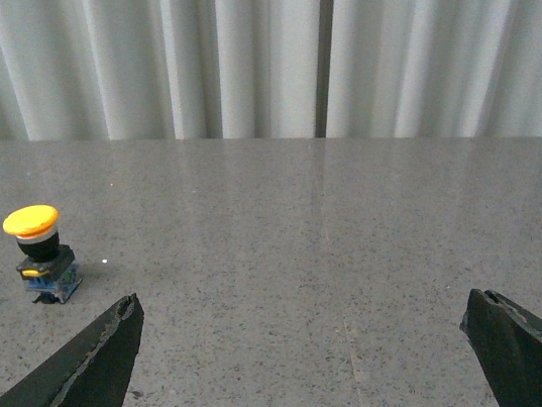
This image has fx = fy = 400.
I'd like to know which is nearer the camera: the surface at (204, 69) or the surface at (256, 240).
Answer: The surface at (256, 240)
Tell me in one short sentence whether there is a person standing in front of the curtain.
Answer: No, there is no person in front of the curtain.
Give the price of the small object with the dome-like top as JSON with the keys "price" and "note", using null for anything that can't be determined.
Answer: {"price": null, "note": "The price can't be told from the photo."}
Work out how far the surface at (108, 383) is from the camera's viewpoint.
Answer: 80 millimetres
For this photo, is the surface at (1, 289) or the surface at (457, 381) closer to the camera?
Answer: The surface at (457, 381)
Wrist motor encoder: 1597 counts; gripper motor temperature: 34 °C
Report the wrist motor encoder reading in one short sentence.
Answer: The wrist motor encoder reads 1597 counts.
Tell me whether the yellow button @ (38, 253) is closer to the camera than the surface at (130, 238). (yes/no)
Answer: Yes
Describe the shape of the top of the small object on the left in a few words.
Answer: Round and disc-like
